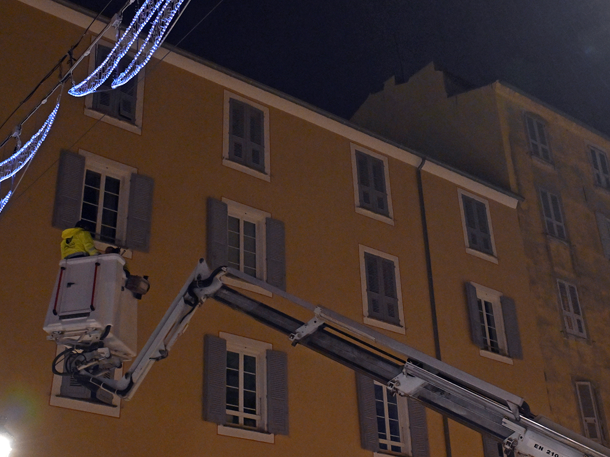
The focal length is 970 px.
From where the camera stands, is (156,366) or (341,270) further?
(341,270)

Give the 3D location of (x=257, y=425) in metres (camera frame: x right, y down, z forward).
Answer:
(-0.88, 3.70, 18.63)

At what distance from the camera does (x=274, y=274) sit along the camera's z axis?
2025 cm

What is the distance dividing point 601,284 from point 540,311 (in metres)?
3.40

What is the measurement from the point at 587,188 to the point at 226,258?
48.1 ft

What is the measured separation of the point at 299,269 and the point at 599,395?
32.7ft

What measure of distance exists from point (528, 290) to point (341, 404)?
800 centimetres

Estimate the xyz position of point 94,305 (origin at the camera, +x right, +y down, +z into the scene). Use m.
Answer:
(-2.28, 0.83, 10.80)

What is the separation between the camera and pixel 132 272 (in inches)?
708

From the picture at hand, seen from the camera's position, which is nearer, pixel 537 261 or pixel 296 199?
pixel 296 199

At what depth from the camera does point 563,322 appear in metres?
26.0

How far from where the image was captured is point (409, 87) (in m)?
32.0

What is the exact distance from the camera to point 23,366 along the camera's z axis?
16.2 metres

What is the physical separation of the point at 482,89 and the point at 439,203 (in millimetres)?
5636

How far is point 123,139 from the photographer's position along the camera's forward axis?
19.2 metres

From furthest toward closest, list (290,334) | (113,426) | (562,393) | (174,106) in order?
1. (562,393)
2. (174,106)
3. (113,426)
4. (290,334)

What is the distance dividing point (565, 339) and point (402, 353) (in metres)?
15.4

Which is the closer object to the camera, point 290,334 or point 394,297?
point 290,334

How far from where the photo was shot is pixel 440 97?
30.6 meters

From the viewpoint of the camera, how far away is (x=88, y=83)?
16402 mm

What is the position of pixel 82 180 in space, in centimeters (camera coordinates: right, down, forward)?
(-409, -89, 1819)

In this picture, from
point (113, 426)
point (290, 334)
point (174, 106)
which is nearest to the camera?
point (290, 334)

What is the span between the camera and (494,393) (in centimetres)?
1114
